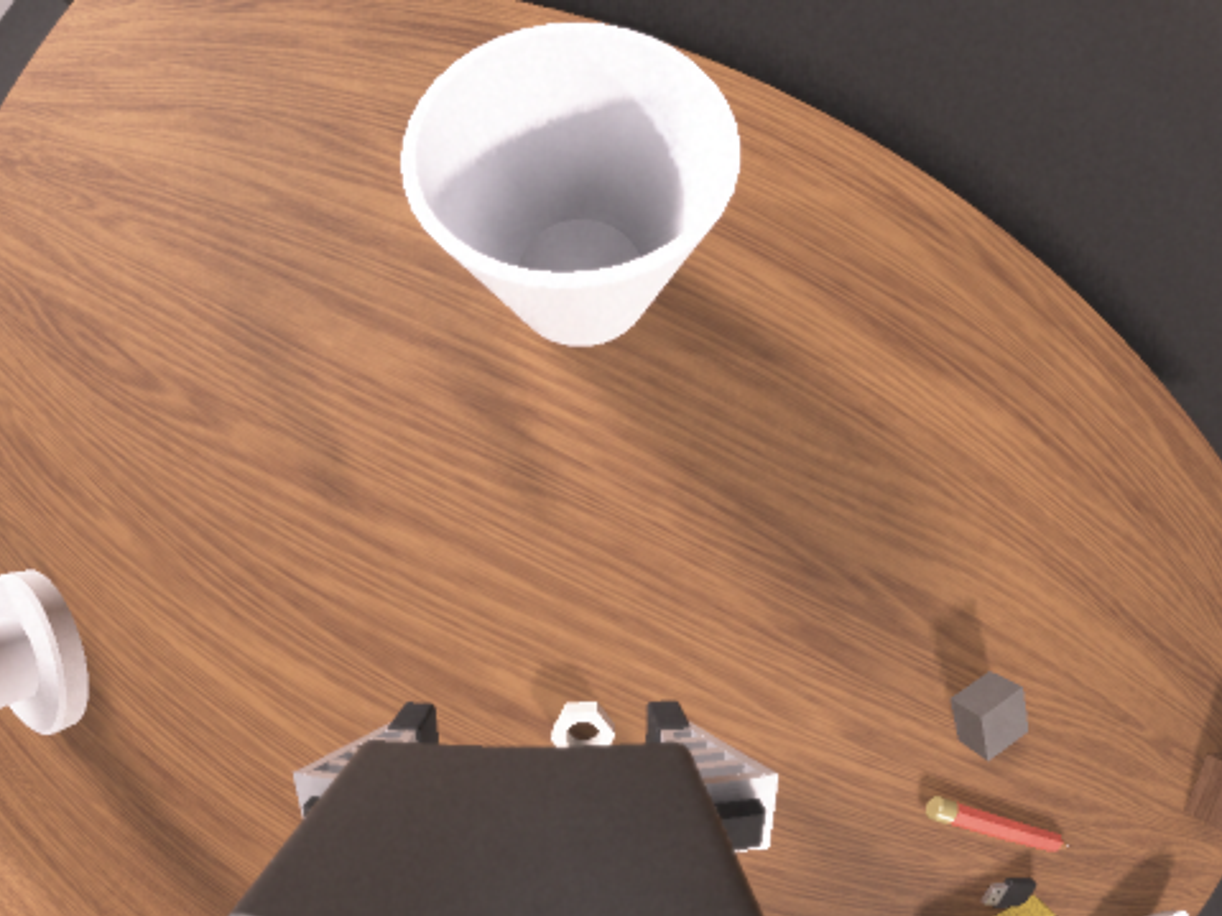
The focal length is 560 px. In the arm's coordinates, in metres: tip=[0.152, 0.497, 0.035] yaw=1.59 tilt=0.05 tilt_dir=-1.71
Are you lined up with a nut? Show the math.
Nut: at (582, 713)
Going straight down, the gripper lands at: (553, 680)
Offset right in the image ≈ 0.011 m
Offset up in the image ≈ -0.008 m
Image right, in the arm's axes = (cos(yaw), sin(yaw)) = (cos(1.59), sin(1.59)) = (-0.019, 1.000)
Image up, in the arm's axes = (-sin(yaw), cos(yaw)) = (-1.000, -0.019)
Move = offset right × image right + offset up × image up = 0.011 × (-0.019, 1.000) + (-0.008) × (-1.000, -0.019) = (0.008, 0.011) m
Target = tip + move = (0.152, 0.497) + (0.008, 0.011) = (0.160, 0.508) m
Distance to move = √(0.008² + 0.011²) = 0.014 m
Lined up (within 0.02 m)? 0.014 < 0.02, so yes
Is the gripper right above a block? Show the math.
Block: at (991, 715)
Going straight down, the gripper lands at: (553, 680)
Offset right in the image ≈ 0.169 m
Offset up in the image ≈ -0.022 m
Image right, in the arm's axes = (cos(yaw), sin(yaw)) = (cos(1.59), sin(1.59)) = (-0.019, 1.000)
Image up, in the arm's axes = (-sin(yaw), cos(yaw)) = (-1.000, -0.019)
Move = offset right × image right + offset up × image up = 0.169 × (-0.019, 1.000) + (-0.022) × (-1.000, -0.019) = (0.019, 0.169) m
Target = tip + move = (0.152, 0.497) + (0.019, 0.169) = (0.171, 0.666) m
Distance to move = √(0.019² + 0.169²) = 0.170 m
Lined up (within 0.02 m)? 0.170 ≥ 0.02, so no
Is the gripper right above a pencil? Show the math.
Pencil: at (993, 825)
Going straight down, the gripper lands at: (553, 680)
Offset right in the image ≈ 0.200 m
Offset up in the image ≈ -0.091 m
Image right, in the arm's axes = (cos(yaw), sin(yaw)) = (cos(1.59), sin(1.59)) = (-0.019, 1.000)
Image up, in the arm's axes = (-sin(yaw), cos(yaw)) = (-1.000, -0.019)
Move = offset right × image right + offset up × image up = 0.200 × (-0.019, 1.000) + (-0.091) × (-1.000, -0.019) = (0.087, 0.202) m
Target = tip + move = (0.152, 0.497) + (0.087, 0.202) = (0.239, 0.699) m
Distance to move = √(0.087² + 0.202²) = 0.220 m
Lined up (within 0.02 m)? 0.220 ≥ 0.02, so no
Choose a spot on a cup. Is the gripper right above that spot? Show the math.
Cup: at (572, 172)
Going straight down, the gripper lands at: (553, 680)
Offset right in the image ≈ 0.011 m
Offset up in the image ≈ 0.169 m
Image right, in the arm's axes = (cos(yaw), sin(yaw)) = (cos(1.59), sin(1.59)) = (-0.019, 1.000)
Image up, in the arm's axes = (-sin(yaw), cos(yaw)) = (-1.000, -0.019)
Move = offset right × image right + offset up × image up = 0.011 × (-0.019, 1.000) + 0.169 × (-1.000, -0.019) = (-0.169, 0.008) m
Target = tip + move = (0.152, 0.497) + (-0.169, 0.008) = (-0.017, 0.505) m
Distance to move = √((-0.169)² + 0.008²) = 0.169 m
Lined up (within 0.02 m)? 0.169 ≥ 0.02, so no
